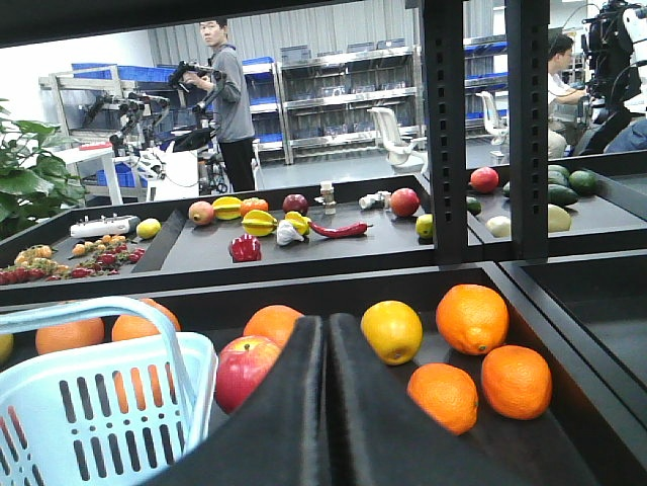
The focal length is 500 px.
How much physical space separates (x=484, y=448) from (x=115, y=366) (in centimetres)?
38.1

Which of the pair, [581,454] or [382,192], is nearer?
[581,454]

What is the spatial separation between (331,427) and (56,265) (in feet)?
4.362

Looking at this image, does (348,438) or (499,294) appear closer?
(348,438)

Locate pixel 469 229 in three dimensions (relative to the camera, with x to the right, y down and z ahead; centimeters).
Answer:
(29.9, -0.1, 102.2)

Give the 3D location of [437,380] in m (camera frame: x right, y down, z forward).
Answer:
(0.122, 0.160, 0.536)

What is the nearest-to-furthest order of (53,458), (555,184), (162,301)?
(53,458) < (162,301) < (555,184)

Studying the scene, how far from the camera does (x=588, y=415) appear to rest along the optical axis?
1.570 ft

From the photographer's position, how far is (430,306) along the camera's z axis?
0.833 meters

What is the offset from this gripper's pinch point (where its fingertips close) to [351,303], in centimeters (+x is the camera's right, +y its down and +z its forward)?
(4.8, 9.3, 72.0)

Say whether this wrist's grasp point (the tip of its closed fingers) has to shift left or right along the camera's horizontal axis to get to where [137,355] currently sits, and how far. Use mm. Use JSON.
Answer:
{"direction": "left", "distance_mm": 180}

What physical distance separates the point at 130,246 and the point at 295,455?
4.770ft

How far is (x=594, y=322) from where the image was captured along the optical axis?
739 millimetres

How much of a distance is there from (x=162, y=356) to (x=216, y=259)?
28.63 inches

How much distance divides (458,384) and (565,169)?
46.29 inches

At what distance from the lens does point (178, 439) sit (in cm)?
49.5

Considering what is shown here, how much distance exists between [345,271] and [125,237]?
0.861m

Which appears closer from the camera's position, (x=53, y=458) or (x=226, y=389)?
(x=53, y=458)

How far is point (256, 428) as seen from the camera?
71 mm

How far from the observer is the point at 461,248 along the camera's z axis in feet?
2.781

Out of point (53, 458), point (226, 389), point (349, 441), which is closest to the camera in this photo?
point (349, 441)

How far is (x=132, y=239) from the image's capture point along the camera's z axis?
1.491 metres

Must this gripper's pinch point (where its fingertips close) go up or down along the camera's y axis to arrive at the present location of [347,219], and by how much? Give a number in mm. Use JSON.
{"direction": "up", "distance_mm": 61}

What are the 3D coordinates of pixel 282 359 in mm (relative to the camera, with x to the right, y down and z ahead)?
(-8, 25, 95)

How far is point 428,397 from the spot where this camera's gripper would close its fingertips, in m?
0.445

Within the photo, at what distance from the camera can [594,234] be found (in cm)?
89.9

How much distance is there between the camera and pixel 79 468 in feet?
1.607
